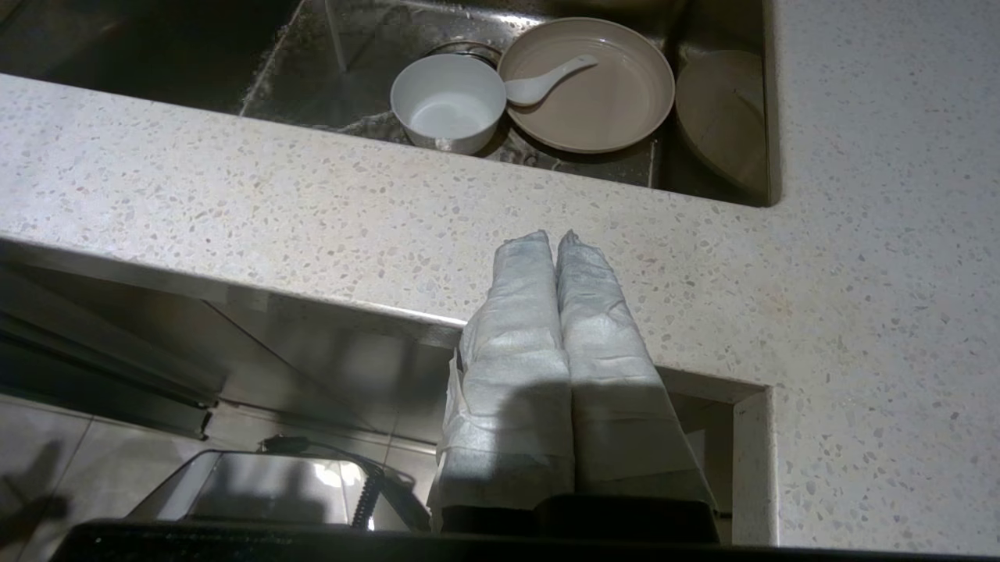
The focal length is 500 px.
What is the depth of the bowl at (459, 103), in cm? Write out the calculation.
Real span ≈ 12.7 cm
Opposite edges: (389, 91), (504, 112)
Span in pixels = √((504 − 389)² + (112 − 91)²) = 117 px
Distance from the camera = focal length × real span / span in pixels = 500 × 12.7 / 117 = 54.3 cm
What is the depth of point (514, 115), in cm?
55.9
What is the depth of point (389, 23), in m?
0.648
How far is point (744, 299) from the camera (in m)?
0.248
